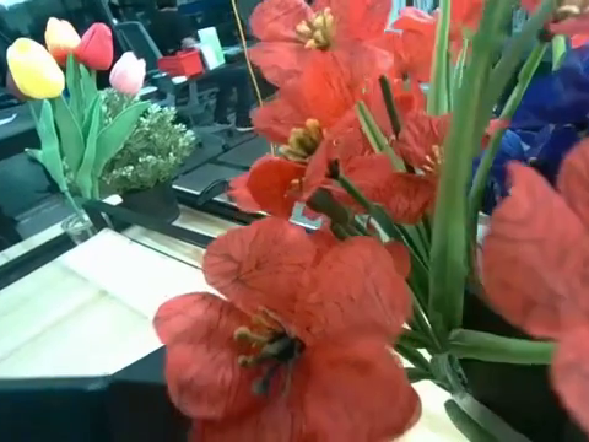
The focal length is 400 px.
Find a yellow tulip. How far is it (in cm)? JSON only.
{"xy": [37, 74], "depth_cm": 31.1}
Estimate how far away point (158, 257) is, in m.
0.318
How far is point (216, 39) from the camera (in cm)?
235.9
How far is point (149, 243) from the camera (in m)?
0.342
